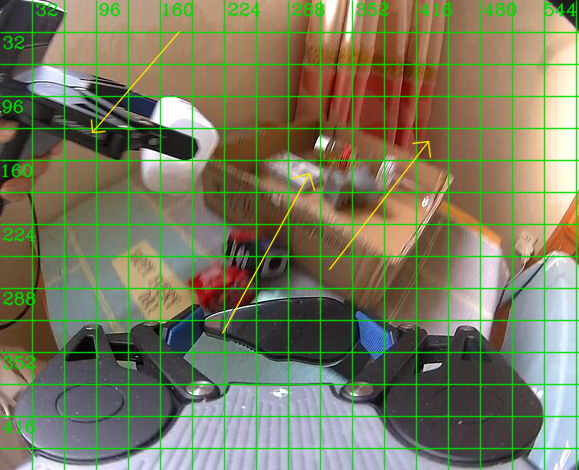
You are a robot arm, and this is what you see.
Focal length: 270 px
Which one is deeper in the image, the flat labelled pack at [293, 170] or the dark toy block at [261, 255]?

My answer is the flat labelled pack.

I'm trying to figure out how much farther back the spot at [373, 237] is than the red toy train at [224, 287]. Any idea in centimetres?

Just about 7.5 centimetres.

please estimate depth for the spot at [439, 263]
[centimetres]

I'd estimate 30.8 centimetres.

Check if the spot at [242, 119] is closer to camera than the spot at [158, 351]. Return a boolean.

false

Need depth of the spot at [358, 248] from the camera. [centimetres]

Its depth is about 21.0 centimetres.

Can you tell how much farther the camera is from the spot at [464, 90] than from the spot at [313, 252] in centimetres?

Around 44.5 centimetres, I think.

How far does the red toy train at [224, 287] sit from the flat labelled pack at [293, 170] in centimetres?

Looks like 21.0 centimetres.

